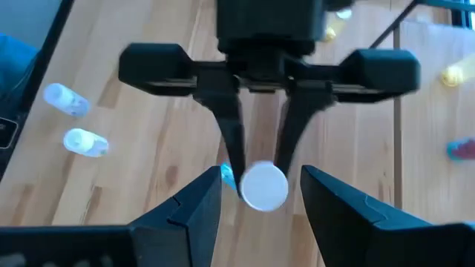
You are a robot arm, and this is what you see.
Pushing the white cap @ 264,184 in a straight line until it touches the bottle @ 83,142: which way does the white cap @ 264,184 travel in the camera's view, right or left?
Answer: left
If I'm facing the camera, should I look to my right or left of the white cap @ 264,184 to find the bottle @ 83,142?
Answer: right
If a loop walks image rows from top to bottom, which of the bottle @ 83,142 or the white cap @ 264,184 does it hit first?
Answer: the bottle
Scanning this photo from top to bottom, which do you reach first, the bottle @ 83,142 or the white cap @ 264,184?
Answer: the bottle
